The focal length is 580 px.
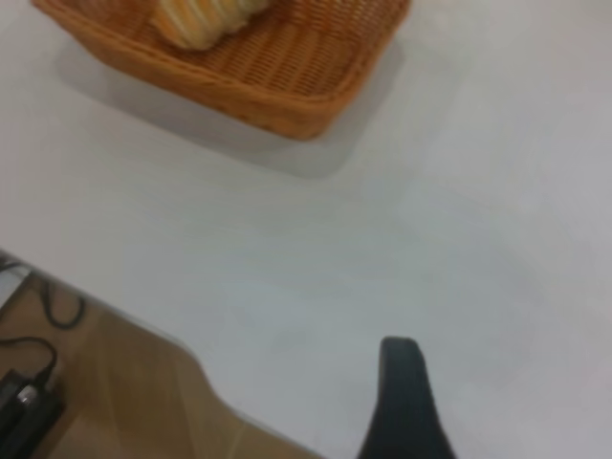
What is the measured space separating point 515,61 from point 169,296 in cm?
41.1

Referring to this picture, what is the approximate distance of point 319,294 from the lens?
45.8 cm

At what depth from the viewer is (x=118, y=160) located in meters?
0.505

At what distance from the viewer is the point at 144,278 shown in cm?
45.6

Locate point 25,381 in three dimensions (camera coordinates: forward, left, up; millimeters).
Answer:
(1172, 551, -294)

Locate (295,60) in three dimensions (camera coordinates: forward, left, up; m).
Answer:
(0.555, 0.005, 0.165)

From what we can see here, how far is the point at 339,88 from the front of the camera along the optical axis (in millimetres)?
435

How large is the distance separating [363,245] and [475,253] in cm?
9.3

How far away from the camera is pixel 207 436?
1.182 meters

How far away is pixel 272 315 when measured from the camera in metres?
0.447

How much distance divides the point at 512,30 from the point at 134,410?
3.280 feet

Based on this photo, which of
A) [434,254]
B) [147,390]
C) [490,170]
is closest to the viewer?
[434,254]

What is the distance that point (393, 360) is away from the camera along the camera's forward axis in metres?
0.112

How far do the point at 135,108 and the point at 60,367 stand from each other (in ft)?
2.917

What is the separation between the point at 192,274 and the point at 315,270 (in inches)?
3.83

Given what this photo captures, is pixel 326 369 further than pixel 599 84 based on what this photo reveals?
No

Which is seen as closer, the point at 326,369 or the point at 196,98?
the point at 326,369

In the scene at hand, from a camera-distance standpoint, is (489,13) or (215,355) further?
(489,13)

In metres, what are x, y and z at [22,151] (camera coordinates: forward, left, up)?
(0.505, 0.240, 0.071)

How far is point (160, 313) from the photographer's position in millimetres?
443

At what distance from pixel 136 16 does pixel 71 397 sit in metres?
0.905

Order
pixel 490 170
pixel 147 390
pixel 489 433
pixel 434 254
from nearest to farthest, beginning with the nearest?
pixel 489 433, pixel 434 254, pixel 490 170, pixel 147 390

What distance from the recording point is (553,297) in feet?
1.536
